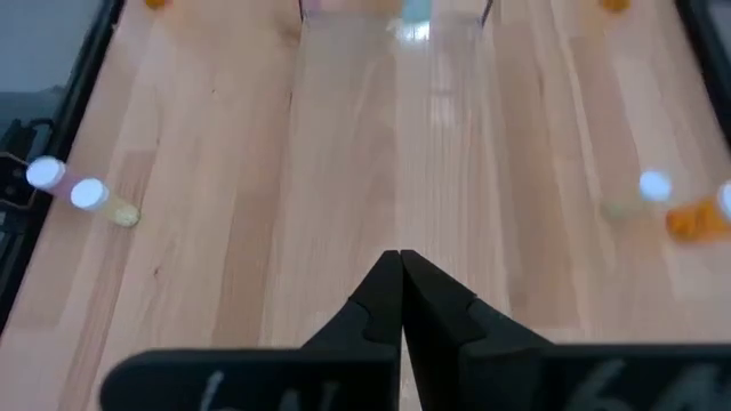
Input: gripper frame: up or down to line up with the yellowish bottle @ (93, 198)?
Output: Down.
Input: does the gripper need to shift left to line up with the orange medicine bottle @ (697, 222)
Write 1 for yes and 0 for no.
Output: 0
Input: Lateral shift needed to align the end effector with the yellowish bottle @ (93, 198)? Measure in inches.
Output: Left: 9.5 in.
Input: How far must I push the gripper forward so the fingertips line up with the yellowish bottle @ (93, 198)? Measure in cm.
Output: 20.0 cm.
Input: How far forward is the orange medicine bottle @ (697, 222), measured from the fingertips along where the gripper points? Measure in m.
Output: 0.215 m.
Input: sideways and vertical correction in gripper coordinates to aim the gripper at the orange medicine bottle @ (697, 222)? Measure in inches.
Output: Right: 11.6 in; down: 3.0 in.
